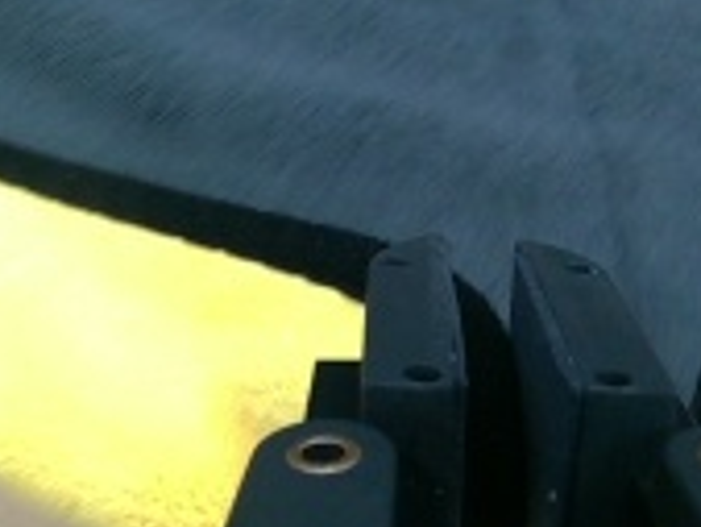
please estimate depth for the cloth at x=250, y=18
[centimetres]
It's about 21 cm away.
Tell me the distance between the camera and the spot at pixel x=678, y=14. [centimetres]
Its depth is about 22 cm.
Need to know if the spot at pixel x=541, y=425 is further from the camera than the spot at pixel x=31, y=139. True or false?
False.
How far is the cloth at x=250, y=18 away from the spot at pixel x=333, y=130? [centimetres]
Around 4 cm.
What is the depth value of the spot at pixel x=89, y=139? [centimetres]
Around 19 cm.
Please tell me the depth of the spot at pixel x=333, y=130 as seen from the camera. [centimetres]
Somewhere near 19 cm.
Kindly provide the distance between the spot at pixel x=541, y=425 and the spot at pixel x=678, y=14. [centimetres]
About 16 cm, straight-line.
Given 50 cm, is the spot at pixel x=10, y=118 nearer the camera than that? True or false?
True.
